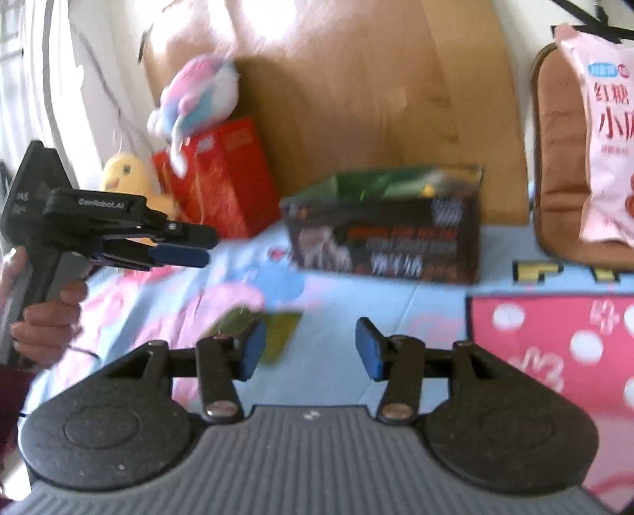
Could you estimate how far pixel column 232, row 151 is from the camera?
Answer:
444 mm.
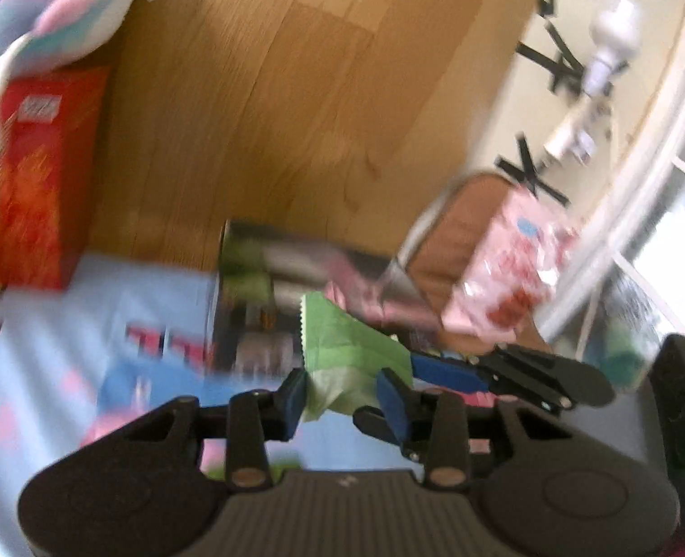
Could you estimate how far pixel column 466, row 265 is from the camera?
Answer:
524 mm.
